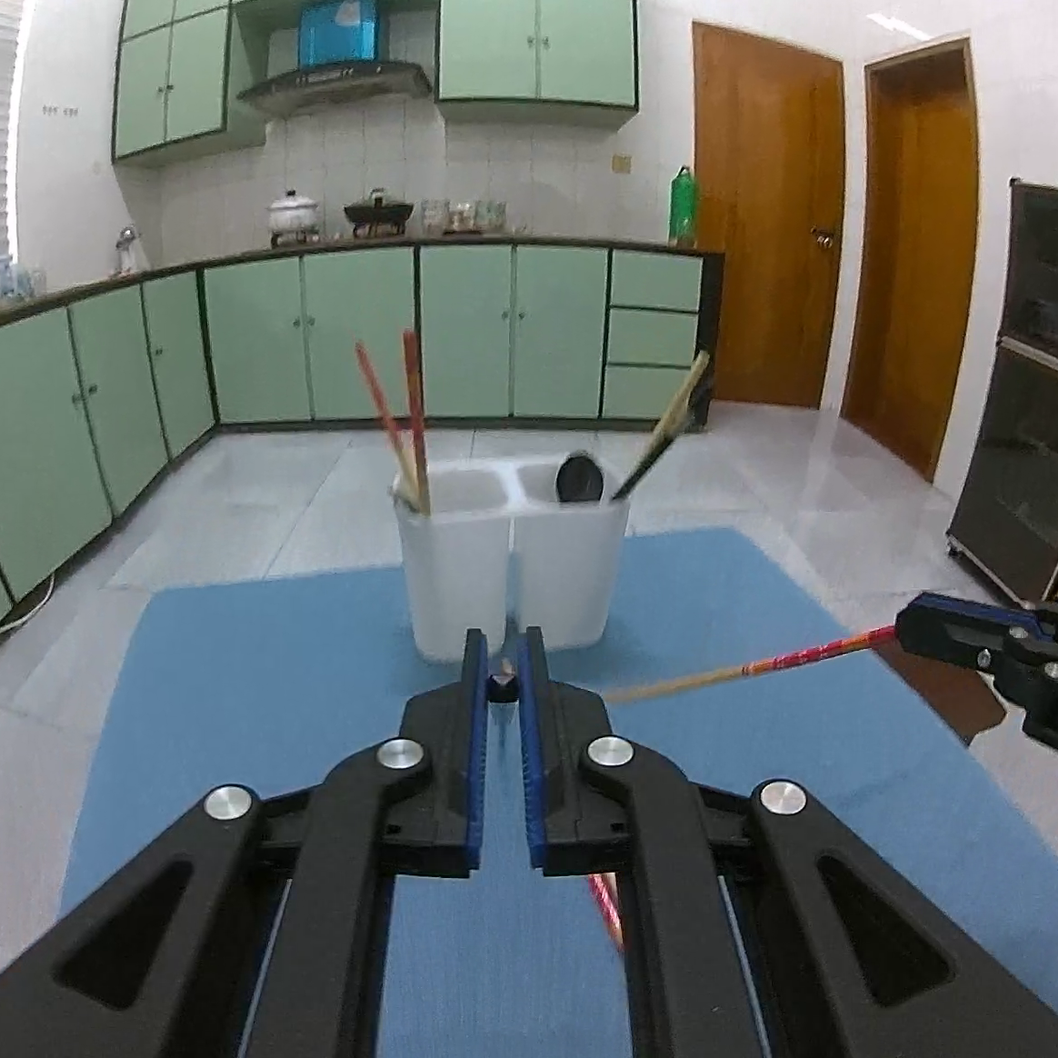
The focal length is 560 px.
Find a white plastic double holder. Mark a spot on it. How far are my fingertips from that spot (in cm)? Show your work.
Where the fingertips would meet: pixel (498, 645), depth ≈ 13.1 cm
White plastic double holder: pixel (498, 515), depth ≈ 32.3 cm
Ahead = object depth − fingertip depth = 32.3 − 13.1 = 19.2 cm
Right of the fingertips ≈ 0.0 cm
Down from the fingertips ≈ -2.5 cm
Distance = √(ahead² + right² + down²) = √(19.2² + 0.0² + (-2.5)²) = 19.4 cm
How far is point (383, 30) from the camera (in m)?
1.754
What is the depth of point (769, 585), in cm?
45.6
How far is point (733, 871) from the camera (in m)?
0.062
